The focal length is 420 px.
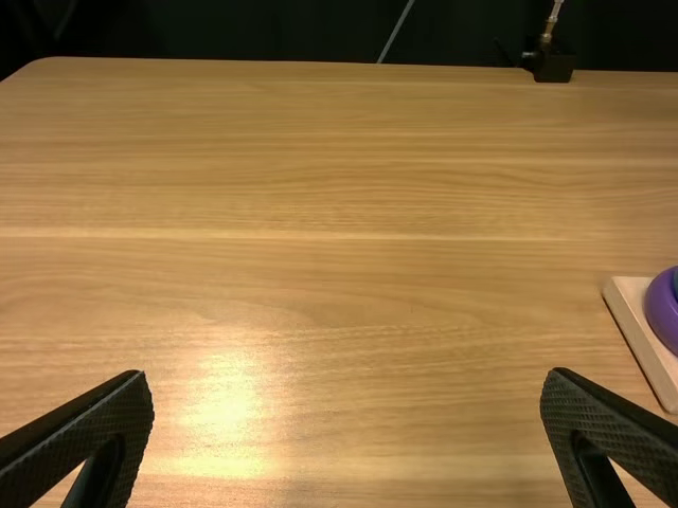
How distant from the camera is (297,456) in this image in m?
0.197

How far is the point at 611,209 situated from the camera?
34.5 cm

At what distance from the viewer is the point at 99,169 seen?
14.43 inches

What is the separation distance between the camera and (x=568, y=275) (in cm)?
28.8

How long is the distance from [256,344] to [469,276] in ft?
0.487

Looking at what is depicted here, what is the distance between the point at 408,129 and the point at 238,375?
0.311m

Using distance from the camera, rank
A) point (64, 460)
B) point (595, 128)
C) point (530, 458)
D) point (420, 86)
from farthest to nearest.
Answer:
point (420, 86)
point (595, 128)
point (530, 458)
point (64, 460)

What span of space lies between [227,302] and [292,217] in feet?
0.301

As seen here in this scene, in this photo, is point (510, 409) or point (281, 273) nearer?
point (510, 409)

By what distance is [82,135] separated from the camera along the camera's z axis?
0.409 metres

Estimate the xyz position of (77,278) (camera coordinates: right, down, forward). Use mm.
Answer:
(-177, 18, 274)

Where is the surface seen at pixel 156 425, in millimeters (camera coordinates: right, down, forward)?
(-93, 87, 206)

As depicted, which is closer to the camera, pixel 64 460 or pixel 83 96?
pixel 64 460

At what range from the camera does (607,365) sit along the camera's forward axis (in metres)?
0.237

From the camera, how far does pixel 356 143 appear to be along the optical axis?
411 millimetres

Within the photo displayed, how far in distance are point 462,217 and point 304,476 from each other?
0.735 ft

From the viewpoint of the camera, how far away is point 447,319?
0.258 meters

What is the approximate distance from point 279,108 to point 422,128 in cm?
15.9

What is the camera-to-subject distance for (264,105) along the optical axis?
1.528ft

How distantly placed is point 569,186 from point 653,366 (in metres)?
0.190

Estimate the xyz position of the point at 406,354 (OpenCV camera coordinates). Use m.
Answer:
(0.037, 0.059, 0.240)

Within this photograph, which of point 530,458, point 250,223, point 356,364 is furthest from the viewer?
point 250,223

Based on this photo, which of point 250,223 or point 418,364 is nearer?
point 418,364
